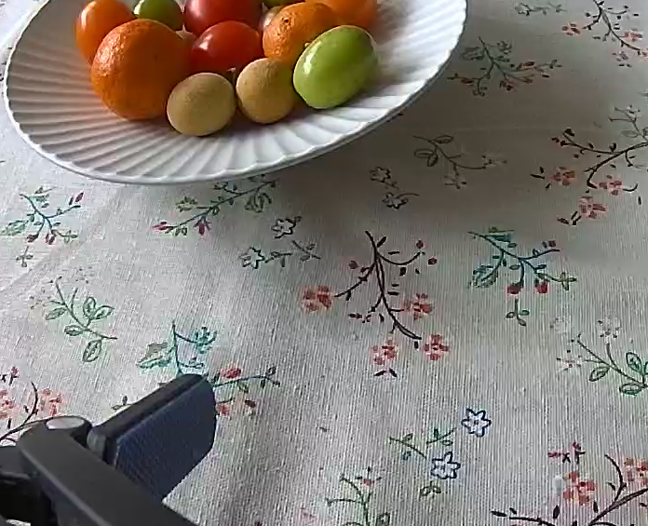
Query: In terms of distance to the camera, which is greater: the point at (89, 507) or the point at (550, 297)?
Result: The point at (550, 297) is further away.
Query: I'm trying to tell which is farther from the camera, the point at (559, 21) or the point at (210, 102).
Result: The point at (559, 21) is more distant.
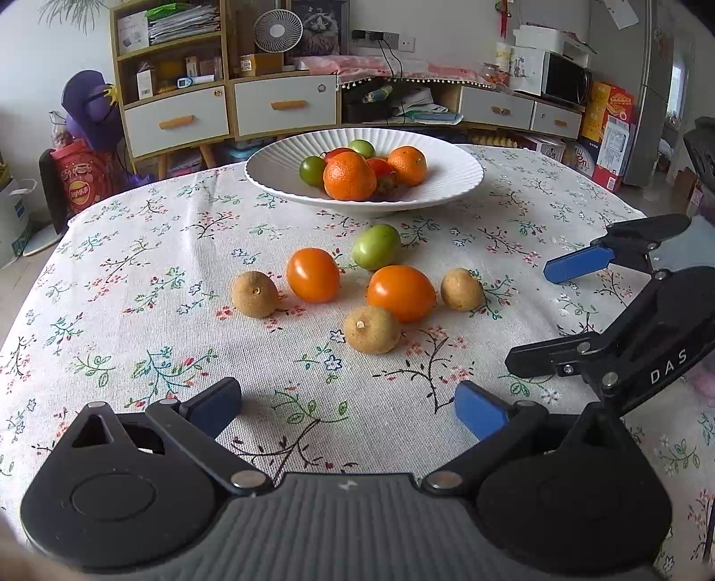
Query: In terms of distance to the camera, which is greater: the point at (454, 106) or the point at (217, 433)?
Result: The point at (454, 106) is further away.
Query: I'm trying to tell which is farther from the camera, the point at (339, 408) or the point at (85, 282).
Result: The point at (85, 282) is more distant.
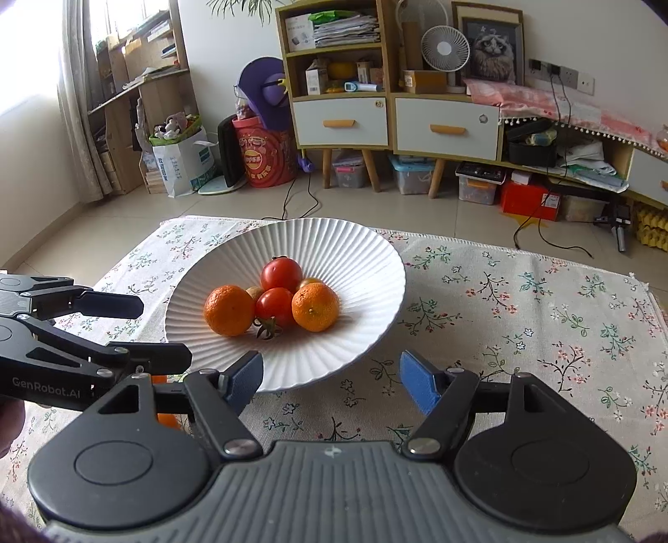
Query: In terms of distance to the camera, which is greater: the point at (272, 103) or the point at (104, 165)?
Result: The point at (104, 165) is further away.
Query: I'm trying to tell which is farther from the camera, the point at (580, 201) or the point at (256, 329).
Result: The point at (580, 201) is more distant.
